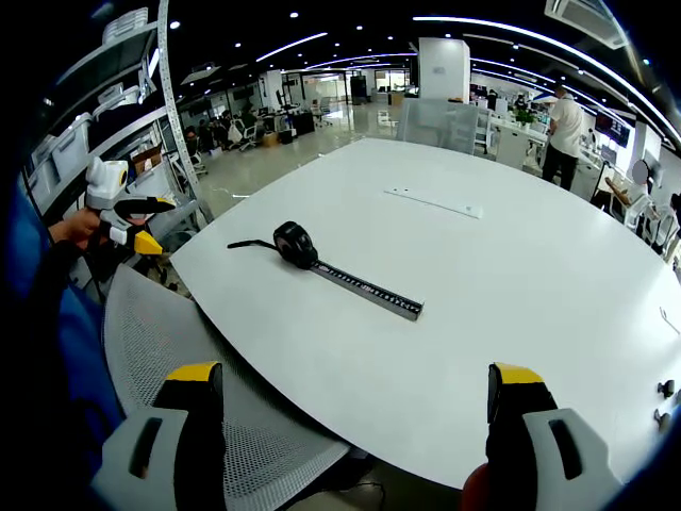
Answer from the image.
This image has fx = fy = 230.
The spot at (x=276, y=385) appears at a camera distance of 11.2 inches.
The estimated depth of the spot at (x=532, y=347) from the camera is 10.5 inches.
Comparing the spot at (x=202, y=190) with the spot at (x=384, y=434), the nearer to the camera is the spot at (x=384, y=434).
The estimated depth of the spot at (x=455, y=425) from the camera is 8.5 inches.
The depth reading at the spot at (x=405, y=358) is 11.9 inches.
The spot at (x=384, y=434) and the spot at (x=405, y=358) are 4.6 inches apart.
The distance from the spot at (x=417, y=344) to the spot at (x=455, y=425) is 5.5 inches.
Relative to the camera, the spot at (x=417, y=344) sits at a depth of 12.4 inches.
